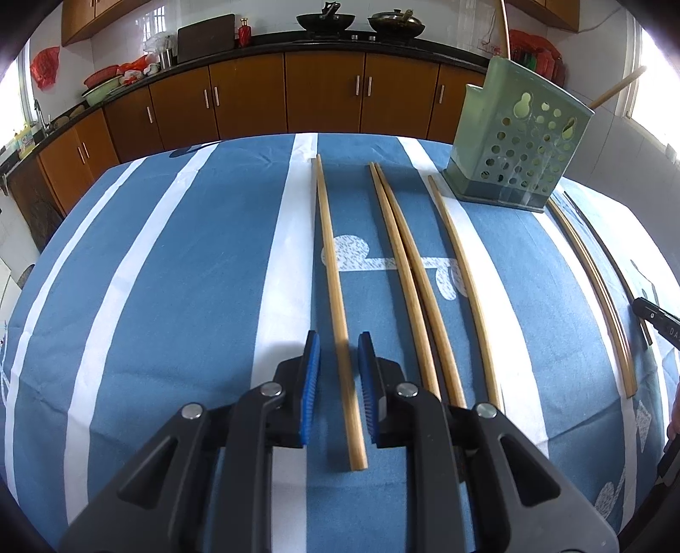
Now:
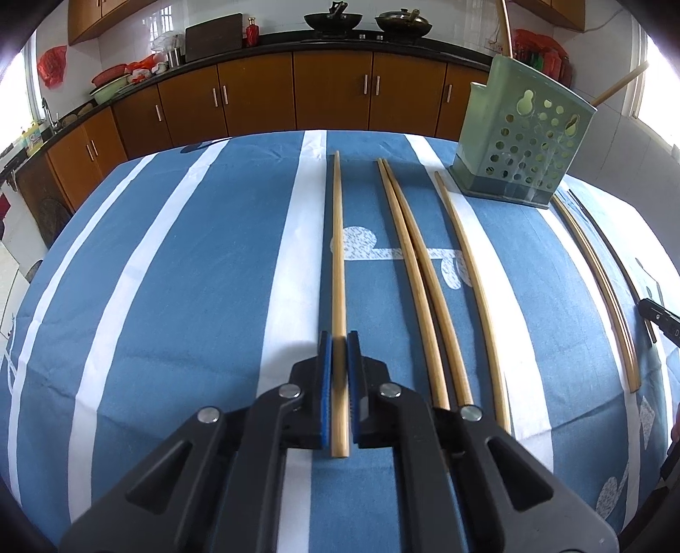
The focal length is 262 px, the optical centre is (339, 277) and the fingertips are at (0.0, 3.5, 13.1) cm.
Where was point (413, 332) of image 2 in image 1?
[407, 347]
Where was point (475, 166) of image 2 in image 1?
[470, 170]
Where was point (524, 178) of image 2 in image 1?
[519, 182]
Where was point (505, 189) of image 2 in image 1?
[500, 194]
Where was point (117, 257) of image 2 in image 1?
[106, 266]
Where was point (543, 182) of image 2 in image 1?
[539, 185]
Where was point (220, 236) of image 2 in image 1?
[208, 246]
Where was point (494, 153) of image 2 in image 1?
[490, 157]
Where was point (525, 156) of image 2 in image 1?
[521, 160]
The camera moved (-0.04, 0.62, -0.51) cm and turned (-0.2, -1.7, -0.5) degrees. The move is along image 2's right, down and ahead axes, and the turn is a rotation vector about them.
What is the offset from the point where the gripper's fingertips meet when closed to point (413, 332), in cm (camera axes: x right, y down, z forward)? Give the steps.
Same point in image 1: (407, 347)
Lens distortion: small
Corrected for the turn = (407, 347) rotated by (0.2, 1.7, 0.5) degrees = (415, 347)
Disparity in y = 347 - 332 = 15 px
Pixels from centre = 347 - 277 = 70 px
Depth = (focal length * move down - pixels from centre * move ahead) / disparity = (262 * 0.62 - 70 * (-0.51)) / 15 = (162.44 - (-35.7)) / 15 = 198.14 / 15 = 13.2 cm
Right of the camera ~ 3.9 cm
Down from the camera ~ 2.9 cm
From the fingertips = (right, down, depth) - fingertips = (3.9, 2.9, 13.2) - (0.0, 3.5, 13.1) = (3.9, -0.6, 0.1) cm
Between the fingers? maybe
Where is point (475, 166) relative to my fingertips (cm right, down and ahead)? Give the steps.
Same point in image 1: (470, 170)
Lens distortion: too large to triangulate
Estimated depth ~ 19.7 cm
Right of the camera ~ 12.3 cm
Down from the camera ~ -10.0 cm
From the fingertips = (right, down, depth) - fingertips = (12.3, -10.0, 19.7) - (0.0, 3.5, 13.1) = (12.3, -13.5, 6.6) cm
Between the fingers? no
